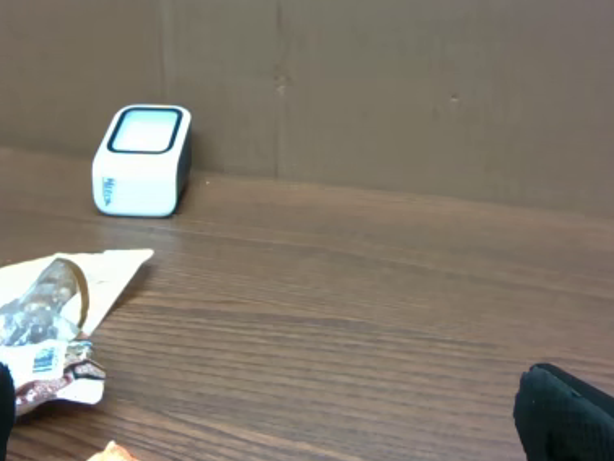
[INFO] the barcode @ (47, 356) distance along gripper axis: 17 centimetres
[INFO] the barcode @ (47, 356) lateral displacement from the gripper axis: left: 13 centimetres
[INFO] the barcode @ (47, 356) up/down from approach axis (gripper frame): down: 15 centimetres
